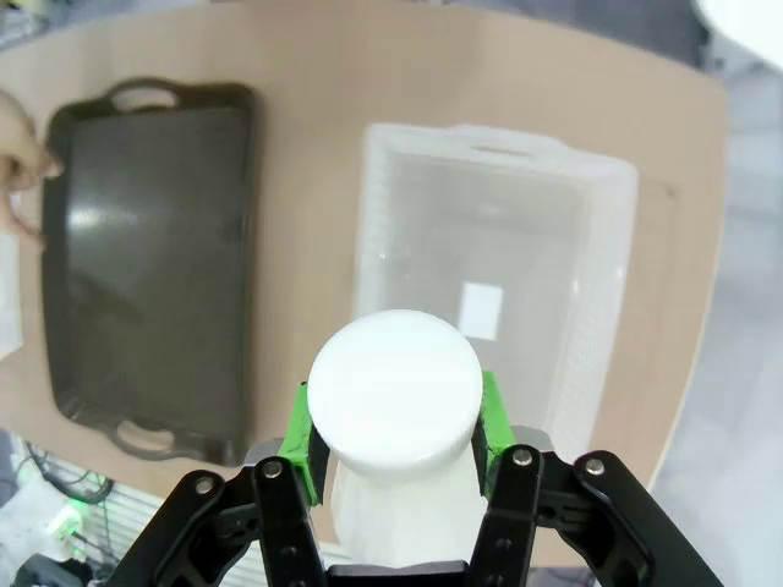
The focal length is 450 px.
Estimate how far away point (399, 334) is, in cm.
13.0
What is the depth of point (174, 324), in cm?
43.5
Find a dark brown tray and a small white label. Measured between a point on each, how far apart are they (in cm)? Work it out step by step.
Dark brown tray: at (144, 265), depth ≈ 42.3 cm
Small white label: at (482, 300), depth ≈ 41.6 cm
Gap in the image plane ≈ 35.0 cm
Depth gap = 42.3 − 41.6 = 0.7 cm
Distance = √(gap in the image plane² + depth gap²) = √(35.0² + 0.7²) = 35.0 cm
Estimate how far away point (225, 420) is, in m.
0.457
